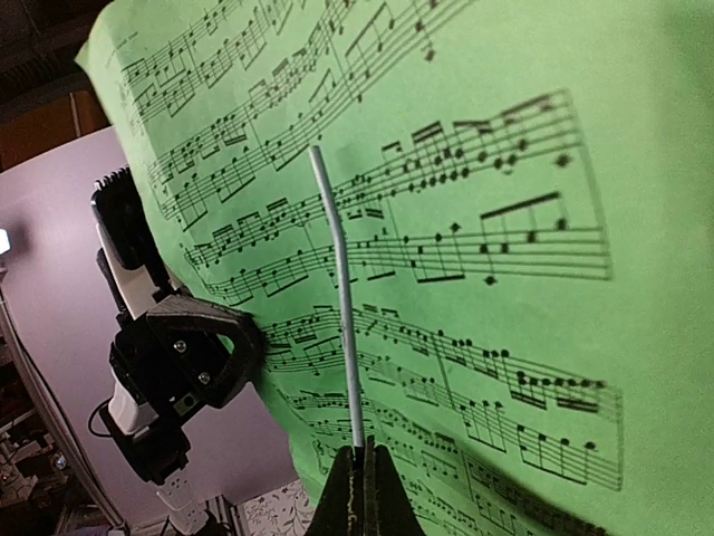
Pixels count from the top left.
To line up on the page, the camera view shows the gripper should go up.
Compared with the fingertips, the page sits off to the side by 3.1 centimeters right.
